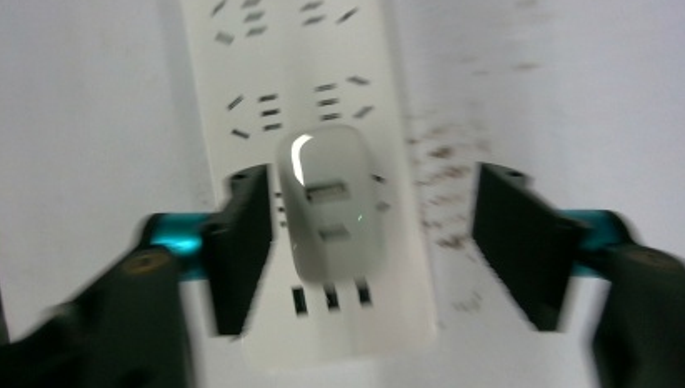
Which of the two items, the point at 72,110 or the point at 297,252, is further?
the point at 72,110

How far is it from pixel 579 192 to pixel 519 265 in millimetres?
125

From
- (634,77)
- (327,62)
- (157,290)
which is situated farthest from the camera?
(634,77)

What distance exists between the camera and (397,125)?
0.511 feet

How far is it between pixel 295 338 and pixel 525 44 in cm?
18.0

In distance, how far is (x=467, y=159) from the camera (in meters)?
0.183

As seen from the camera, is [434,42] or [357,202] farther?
[434,42]

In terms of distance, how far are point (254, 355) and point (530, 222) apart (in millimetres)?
127

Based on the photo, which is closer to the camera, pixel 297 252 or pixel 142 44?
pixel 297 252

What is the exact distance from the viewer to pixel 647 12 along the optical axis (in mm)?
181

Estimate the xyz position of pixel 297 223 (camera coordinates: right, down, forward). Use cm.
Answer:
(-1.9, 1.3, 15.5)

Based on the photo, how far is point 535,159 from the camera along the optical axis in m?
0.183

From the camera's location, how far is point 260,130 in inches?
6.14

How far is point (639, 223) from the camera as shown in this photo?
0.183m

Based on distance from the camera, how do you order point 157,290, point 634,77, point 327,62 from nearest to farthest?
point 157,290
point 327,62
point 634,77

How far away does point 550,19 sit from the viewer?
0.182m

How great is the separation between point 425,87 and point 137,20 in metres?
0.152

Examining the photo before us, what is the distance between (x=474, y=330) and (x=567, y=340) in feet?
0.156

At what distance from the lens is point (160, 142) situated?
0.184 metres

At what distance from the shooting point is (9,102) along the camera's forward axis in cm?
18.5

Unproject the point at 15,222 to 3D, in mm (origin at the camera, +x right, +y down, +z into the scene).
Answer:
(-171, 15, 186)

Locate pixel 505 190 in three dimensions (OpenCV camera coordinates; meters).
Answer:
(0.041, -0.001, 0.092)

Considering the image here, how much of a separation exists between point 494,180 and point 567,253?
2.9 cm
